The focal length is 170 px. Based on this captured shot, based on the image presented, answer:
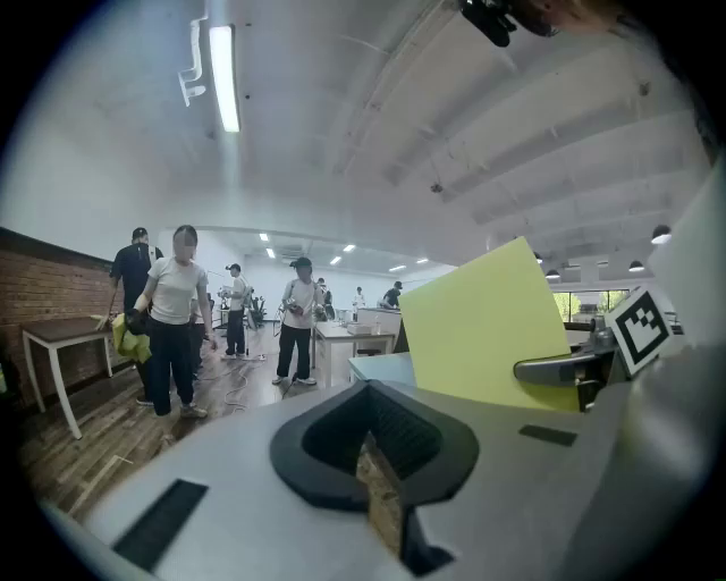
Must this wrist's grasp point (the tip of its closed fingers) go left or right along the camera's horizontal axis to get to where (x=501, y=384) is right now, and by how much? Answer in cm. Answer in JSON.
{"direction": "right", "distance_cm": 17.5}

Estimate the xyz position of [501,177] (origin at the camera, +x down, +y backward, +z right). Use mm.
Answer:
(-2322, -2496, 2709)

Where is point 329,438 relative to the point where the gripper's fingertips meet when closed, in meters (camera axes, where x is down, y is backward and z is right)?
(0.016, 0.043, -0.026)

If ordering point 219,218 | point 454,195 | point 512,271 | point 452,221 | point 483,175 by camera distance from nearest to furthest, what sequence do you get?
1. point 512,271
2. point 219,218
3. point 483,175
4. point 454,195
5. point 452,221

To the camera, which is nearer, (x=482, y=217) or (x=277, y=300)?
(x=482, y=217)

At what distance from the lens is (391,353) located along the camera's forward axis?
6.269 feet

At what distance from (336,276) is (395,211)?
3233mm

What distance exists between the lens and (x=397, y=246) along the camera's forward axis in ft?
11.161

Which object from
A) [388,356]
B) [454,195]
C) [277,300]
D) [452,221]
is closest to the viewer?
[388,356]

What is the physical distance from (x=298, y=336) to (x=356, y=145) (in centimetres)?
291.8

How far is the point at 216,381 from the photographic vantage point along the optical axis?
1693 millimetres

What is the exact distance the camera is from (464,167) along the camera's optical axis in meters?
2.359

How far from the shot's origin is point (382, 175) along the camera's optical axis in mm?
2714

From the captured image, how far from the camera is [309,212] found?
8.623 feet

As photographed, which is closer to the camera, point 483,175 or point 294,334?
point 294,334

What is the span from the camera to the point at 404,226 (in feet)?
11.106

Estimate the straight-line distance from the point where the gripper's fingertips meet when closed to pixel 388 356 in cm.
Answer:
104.7

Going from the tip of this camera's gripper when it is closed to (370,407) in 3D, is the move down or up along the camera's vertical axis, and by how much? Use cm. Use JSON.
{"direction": "down", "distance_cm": 2.0}

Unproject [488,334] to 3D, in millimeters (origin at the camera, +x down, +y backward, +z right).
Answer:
(57, -207, 171)

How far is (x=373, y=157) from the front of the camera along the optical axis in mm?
2351

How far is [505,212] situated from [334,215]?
4183 millimetres

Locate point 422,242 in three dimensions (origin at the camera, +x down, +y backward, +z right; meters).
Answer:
(-1.146, -3.636, 1.254)

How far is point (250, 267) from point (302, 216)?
13.967 ft

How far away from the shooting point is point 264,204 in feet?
7.585

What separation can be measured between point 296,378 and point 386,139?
12.213 feet

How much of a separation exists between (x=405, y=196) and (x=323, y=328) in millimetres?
3038

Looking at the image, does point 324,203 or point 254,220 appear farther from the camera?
point 324,203
